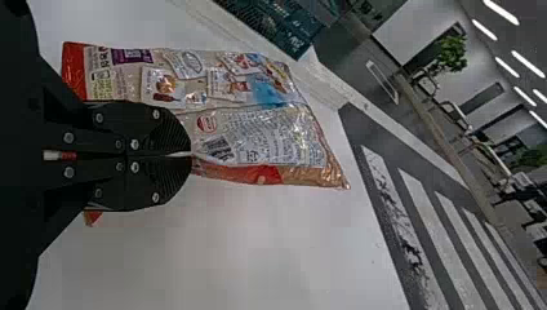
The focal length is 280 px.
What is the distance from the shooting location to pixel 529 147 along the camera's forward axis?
10.61 meters

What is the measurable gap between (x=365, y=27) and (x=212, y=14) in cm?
983.7

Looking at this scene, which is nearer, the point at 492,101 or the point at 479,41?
the point at 479,41

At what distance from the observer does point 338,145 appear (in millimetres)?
632

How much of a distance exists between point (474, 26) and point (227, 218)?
474.90 inches

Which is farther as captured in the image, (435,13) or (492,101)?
(492,101)

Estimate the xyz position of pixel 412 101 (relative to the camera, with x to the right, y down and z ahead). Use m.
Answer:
(3.541, -1.382, 7.362)

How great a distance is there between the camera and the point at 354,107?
11.863 ft

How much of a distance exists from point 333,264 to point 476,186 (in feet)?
21.80

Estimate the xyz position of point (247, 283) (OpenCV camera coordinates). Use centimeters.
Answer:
(-3.1, 13.1, 28.1)

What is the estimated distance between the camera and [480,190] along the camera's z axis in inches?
222.15

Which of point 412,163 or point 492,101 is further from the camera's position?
point 492,101

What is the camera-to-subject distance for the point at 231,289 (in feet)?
0.88

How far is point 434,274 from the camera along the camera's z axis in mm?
2358

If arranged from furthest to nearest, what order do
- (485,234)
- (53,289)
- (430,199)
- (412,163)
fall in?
(485,234), (412,163), (430,199), (53,289)

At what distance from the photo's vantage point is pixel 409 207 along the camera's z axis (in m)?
2.88

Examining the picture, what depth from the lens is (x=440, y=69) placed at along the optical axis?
7.75 meters

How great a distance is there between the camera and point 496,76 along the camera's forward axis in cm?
992.6

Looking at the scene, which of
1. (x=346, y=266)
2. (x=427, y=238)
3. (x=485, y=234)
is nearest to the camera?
(x=346, y=266)

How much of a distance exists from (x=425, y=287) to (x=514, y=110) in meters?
11.69

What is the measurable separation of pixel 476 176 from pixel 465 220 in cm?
300.6

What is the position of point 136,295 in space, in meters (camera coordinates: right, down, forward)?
(-0.109, 0.109, 0.215)

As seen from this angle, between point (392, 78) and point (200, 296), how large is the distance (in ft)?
28.75
